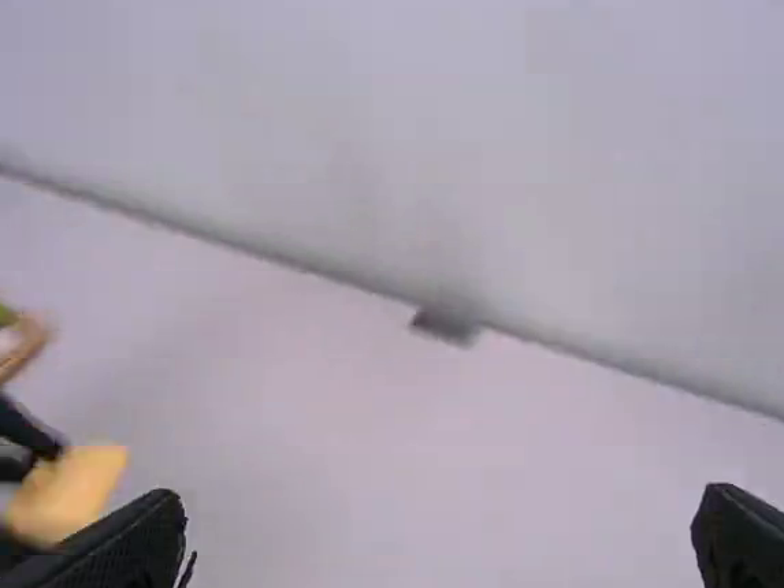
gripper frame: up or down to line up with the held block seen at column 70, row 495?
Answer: Go down.
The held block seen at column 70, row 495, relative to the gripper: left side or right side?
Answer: Left, that's it.
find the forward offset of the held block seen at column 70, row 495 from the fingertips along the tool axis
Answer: Still 6.9 cm.
